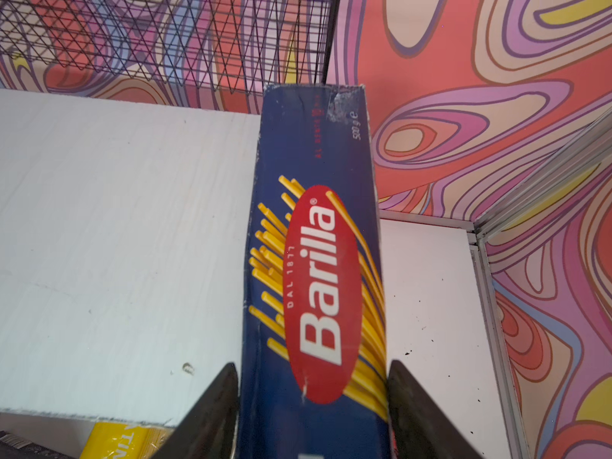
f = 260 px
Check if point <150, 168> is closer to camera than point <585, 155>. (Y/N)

Y

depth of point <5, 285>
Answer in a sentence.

That's 0.146m.

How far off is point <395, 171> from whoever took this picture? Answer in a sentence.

The depth is 0.509m.

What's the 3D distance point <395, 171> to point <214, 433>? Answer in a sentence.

It's about 0.509m.

